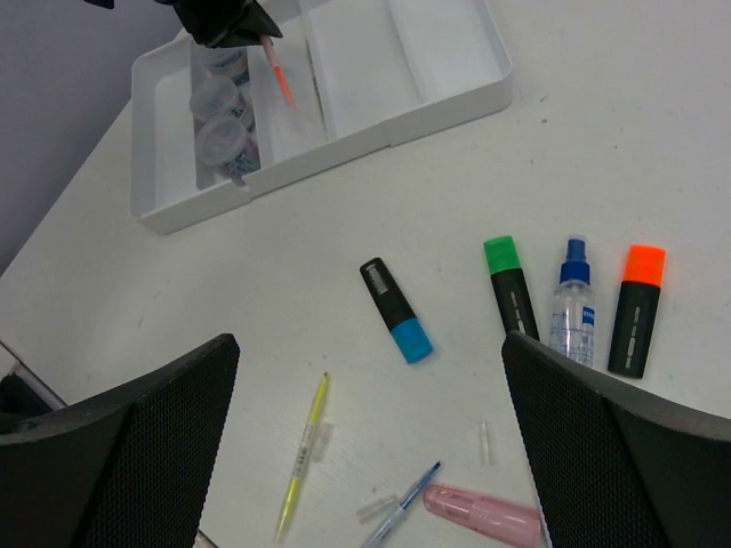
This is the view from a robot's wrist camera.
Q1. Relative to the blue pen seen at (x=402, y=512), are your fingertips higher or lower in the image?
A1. higher

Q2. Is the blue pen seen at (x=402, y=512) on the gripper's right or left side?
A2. right

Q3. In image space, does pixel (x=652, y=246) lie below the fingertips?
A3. no

